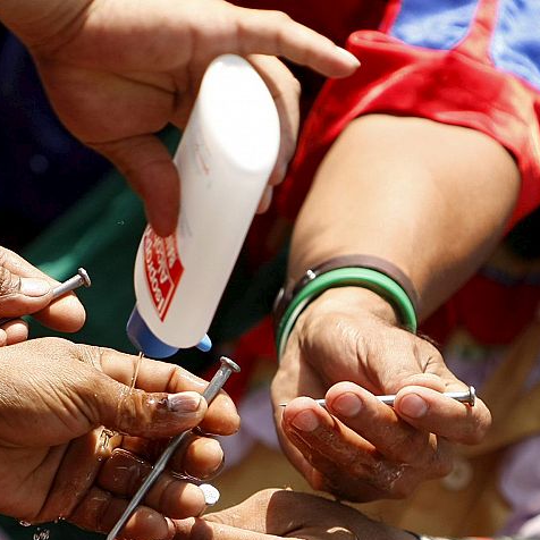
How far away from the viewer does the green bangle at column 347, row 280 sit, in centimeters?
It's about 94.3 centimeters away.
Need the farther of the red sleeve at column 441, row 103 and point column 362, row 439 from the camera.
The red sleeve at column 441, row 103 is further.
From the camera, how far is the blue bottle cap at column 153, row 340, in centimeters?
Looks like 89.2 centimeters.
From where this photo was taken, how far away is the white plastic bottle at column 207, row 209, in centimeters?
Roughly 82.4 centimeters.
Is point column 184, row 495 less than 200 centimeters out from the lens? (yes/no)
yes
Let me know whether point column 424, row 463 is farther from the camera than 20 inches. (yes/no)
yes
